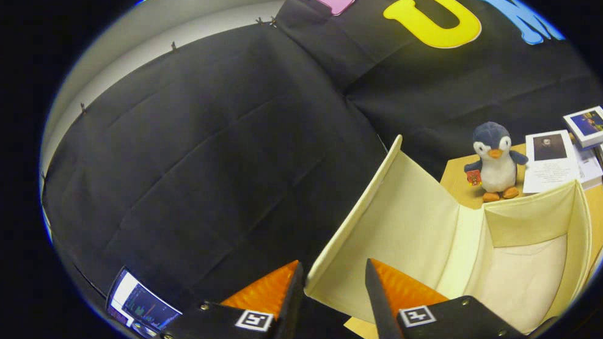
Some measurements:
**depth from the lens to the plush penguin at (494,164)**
The plush penguin at (494,164) sits about 32.1 centimetres away.

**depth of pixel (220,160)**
Pixel (220,160) sits about 60.5 centimetres away.

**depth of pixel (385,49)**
Pixel (385,49) sits about 64.0 centimetres away.

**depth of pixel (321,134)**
Pixel (321,134) sits about 78.7 centimetres away.

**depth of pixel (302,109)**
Pixel (302,109) sits about 77.3 centimetres away.

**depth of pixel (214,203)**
Pixel (214,203) sits about 57.0 centimetres away.

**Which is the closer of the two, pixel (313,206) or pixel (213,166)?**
I'd say pixel (213,166).

